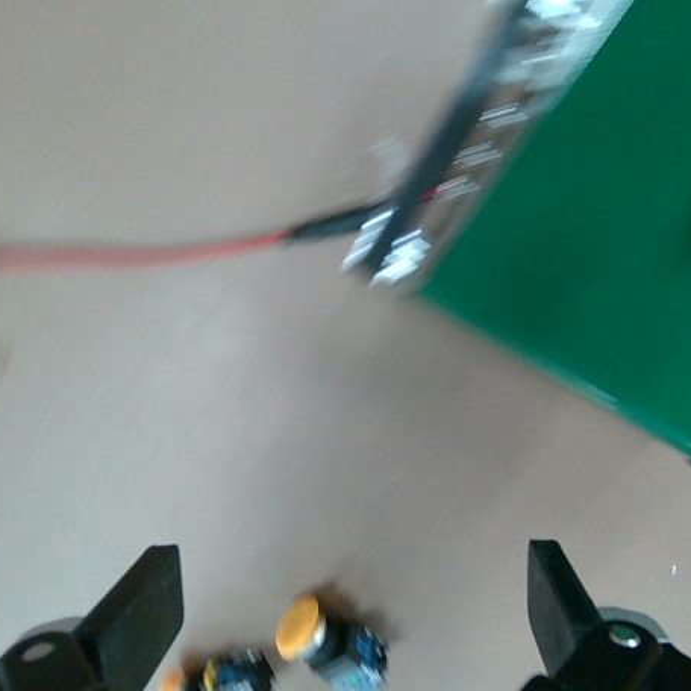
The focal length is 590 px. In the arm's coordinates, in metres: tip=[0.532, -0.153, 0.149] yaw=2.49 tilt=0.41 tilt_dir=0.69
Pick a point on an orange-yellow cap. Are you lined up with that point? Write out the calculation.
Orange-yellow cap: pixel (297, 626)
Spot straight below the gripper: (404, 312)
Error right in the picture ≈ -0.072 m
Error up in the picture ≈ -0.224 m
Picture right, in the arm's axes = (cos(yaw), sin(yaw)) = (cos(2.49), sin(2.49)) = (-0.795, 0.606)
Picture up, in the arm's axes = (-sin(yaw), cos(yaw)) = (-0.606, -0.795)
Move = error right · picture right + error up · picture up = -0.072 · (-0.795, 0.606) + (-0.224) · (-0.606, -0.795) = (0.193, 0.134) m
Goal = tip + move = (0.532, -0.153) + (0.193, 0.134) = (0.725, -0.019) m
Distance to move = √(0.193² + 0.134²) = 0.235 m
Lined up (within 0.02 m)? 0.235 ≥ 0.02, so no
